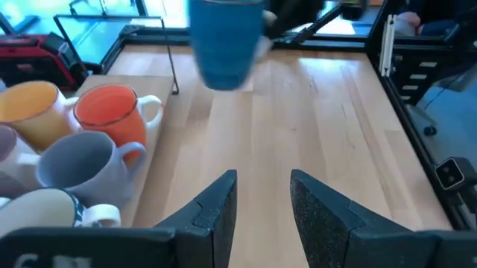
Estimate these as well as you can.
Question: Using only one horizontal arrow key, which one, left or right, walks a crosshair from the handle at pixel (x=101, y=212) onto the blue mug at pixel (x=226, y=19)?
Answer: Right.

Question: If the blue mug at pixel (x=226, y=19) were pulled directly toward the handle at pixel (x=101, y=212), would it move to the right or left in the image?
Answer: Left.

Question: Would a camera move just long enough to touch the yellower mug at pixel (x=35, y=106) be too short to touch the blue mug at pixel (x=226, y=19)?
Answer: No.

